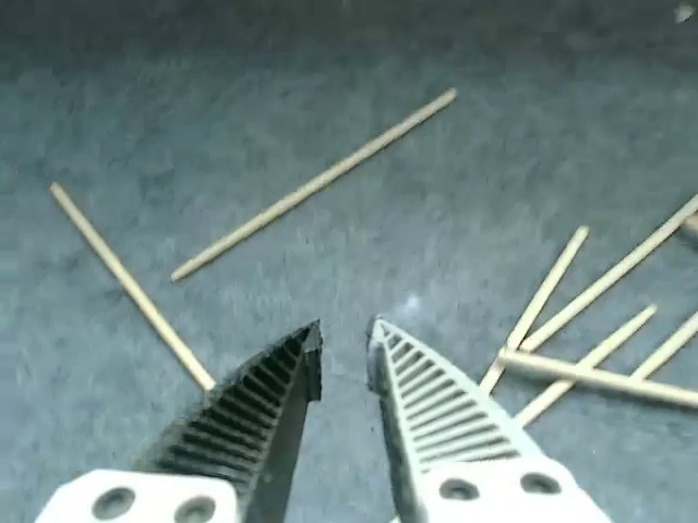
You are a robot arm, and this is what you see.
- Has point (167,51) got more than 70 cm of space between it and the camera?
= No
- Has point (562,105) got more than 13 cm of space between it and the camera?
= Yes
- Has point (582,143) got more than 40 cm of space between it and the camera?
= No
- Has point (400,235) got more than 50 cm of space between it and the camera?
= No
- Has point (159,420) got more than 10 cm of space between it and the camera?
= Yes
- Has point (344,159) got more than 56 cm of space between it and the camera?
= No
